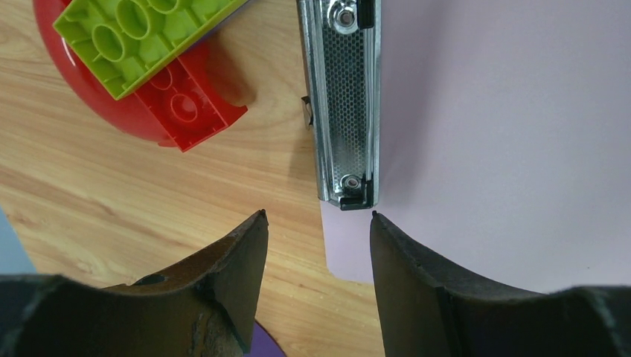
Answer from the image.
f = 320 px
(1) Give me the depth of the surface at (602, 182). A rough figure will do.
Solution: about 13 cm
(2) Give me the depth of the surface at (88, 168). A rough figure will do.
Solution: about 21 cm
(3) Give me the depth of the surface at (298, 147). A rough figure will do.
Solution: about 16 cm
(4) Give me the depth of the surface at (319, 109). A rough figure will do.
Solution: about 13 cm
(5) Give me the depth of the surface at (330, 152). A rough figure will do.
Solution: about 14 cm
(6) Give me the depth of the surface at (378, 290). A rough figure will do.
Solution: about 12 cm
